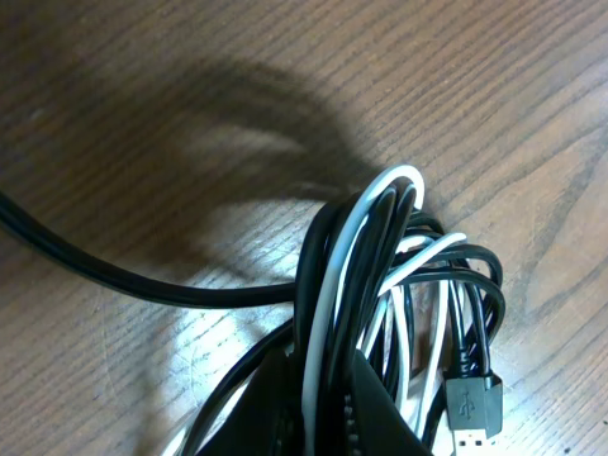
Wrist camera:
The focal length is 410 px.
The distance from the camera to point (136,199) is 12.8 cm.
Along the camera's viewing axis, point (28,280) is 12.4 cm out.
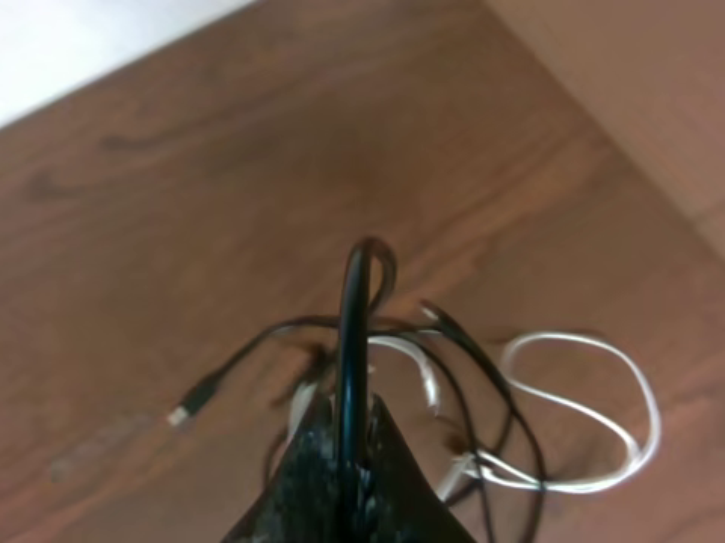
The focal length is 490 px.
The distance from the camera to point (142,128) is 44.9 cm.
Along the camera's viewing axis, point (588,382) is 38.8 cm out.
